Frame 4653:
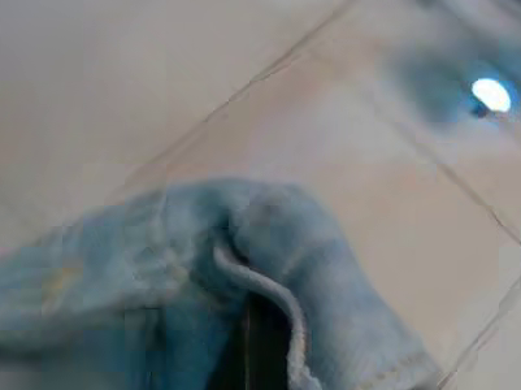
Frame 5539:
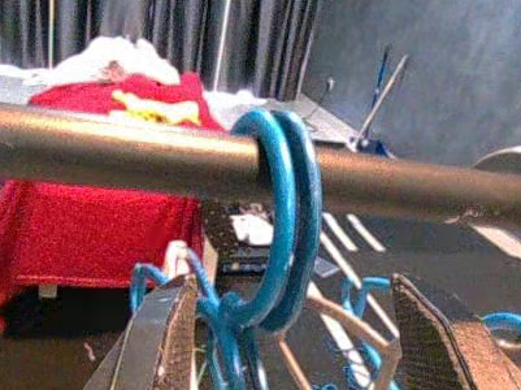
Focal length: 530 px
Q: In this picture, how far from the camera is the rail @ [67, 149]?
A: 0.120 meters
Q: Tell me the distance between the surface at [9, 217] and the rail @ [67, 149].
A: 1.221 meters
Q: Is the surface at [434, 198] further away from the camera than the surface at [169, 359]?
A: yes
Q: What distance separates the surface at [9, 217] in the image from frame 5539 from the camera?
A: 1.212 meters
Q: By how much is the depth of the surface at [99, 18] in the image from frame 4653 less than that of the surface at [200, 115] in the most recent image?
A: 0.653 meters
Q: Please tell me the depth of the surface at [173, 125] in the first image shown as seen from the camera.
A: 0.828 meters
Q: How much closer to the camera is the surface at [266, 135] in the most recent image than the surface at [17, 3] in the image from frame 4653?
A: 0.718 meters
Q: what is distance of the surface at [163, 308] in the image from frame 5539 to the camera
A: 0.093 meters
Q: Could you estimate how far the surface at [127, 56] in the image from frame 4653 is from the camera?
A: 0.845 meters
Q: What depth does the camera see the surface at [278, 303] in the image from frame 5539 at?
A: 0.129 meters
